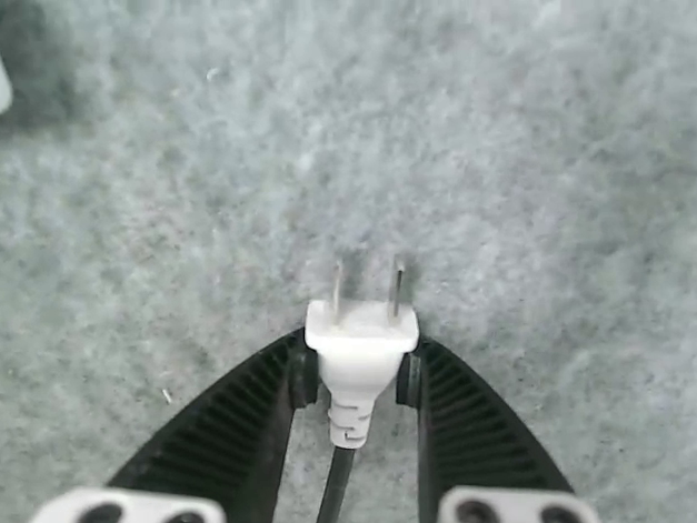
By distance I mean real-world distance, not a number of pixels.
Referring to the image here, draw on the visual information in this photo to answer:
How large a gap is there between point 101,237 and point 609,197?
110mm

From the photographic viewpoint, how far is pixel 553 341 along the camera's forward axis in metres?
0.124

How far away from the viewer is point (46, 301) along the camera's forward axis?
0.382 ft

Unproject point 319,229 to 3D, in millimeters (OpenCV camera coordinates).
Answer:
(-6, -7, 109)

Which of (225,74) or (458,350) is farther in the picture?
(458,350)

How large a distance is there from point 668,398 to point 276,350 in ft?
0.345

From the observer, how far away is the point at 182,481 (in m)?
0.081

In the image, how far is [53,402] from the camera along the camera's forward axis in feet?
0.423

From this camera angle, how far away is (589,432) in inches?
5.40

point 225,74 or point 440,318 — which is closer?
point 225,74

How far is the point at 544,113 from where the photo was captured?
9.9 centimetres

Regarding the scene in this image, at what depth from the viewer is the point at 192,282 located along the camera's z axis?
0.115 m

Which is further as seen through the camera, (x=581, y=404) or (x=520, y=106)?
(x=581, y=404)

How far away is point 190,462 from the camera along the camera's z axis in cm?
8.4

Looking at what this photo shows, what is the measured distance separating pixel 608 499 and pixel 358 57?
0.145 meters

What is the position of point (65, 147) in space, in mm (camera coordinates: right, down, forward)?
(-56, -23, 101)

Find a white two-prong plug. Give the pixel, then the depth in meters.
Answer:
[361,337], 0.107 meters
